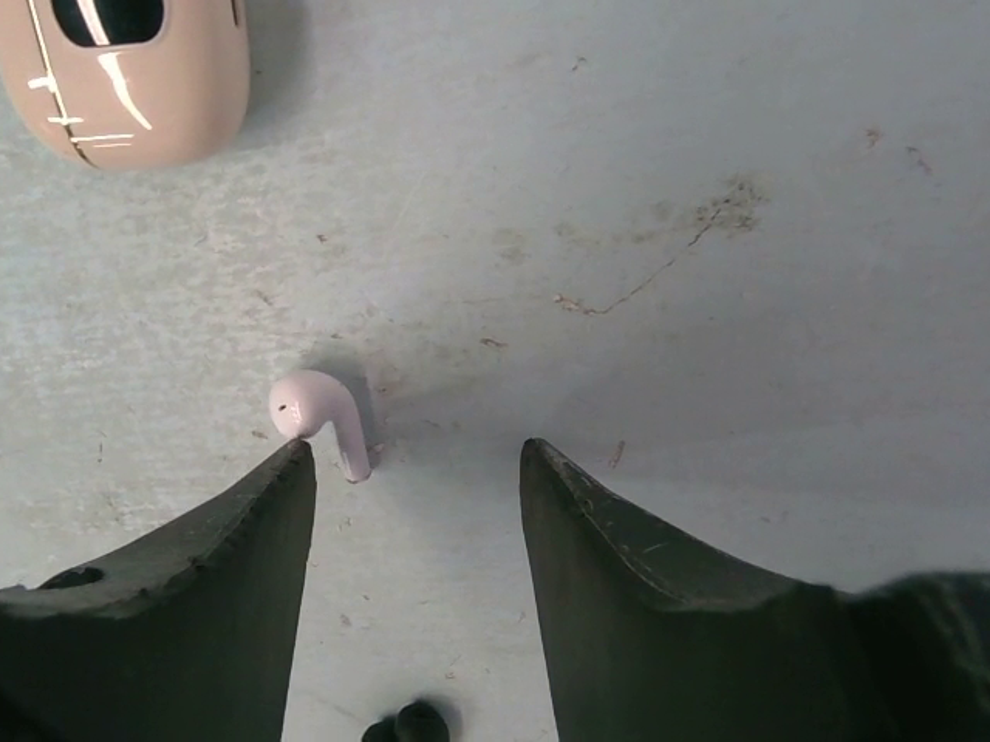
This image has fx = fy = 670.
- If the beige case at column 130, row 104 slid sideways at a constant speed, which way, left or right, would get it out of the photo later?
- Right.
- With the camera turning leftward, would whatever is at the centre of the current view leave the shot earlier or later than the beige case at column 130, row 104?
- Earlier.
